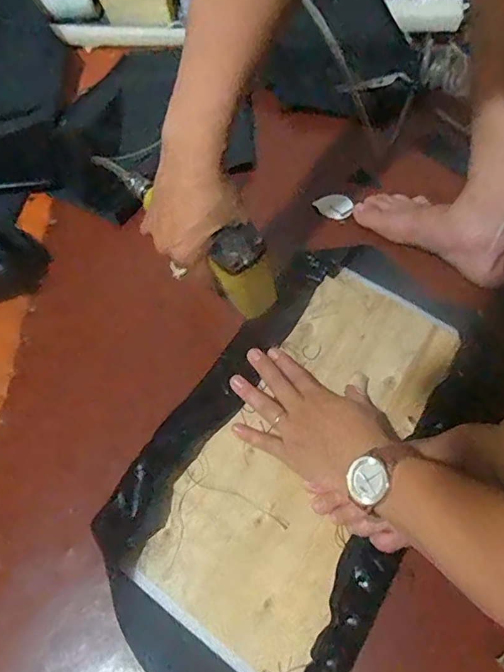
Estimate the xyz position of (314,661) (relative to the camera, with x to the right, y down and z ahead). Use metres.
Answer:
(0.056, 0.288, 0.409)

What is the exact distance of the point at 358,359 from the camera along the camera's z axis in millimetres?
543

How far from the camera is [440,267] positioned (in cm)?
62.0

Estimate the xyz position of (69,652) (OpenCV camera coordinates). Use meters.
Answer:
(-0.176, 0.305, 0.450)

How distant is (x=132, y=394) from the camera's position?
1.926ft

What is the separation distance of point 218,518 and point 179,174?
31.6cm

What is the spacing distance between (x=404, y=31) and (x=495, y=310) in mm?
607

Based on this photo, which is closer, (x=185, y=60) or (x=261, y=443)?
(x=185, y=60)

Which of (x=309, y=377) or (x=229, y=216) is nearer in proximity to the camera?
(x=229, y=216)

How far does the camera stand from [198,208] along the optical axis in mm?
420

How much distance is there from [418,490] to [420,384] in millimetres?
210

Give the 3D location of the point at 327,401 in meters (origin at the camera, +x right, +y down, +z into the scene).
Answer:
(0.074, 0.065, 0.462)

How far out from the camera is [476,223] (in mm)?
590

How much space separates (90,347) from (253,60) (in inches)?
15.65

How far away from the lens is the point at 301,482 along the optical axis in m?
0.468

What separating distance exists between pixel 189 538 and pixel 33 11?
37.77 inches

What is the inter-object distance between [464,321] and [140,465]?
0.408m

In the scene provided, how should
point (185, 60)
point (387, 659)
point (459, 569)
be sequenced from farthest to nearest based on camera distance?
point (387, 659) > point (185, 60) > point (459, 569)

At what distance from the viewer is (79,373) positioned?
60.0 cm

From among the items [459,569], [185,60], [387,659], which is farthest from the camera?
[387,659]

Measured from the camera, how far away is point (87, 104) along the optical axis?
850 mm

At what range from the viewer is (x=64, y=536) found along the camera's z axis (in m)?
0.497

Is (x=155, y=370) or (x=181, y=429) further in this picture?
(x=155, y=370)
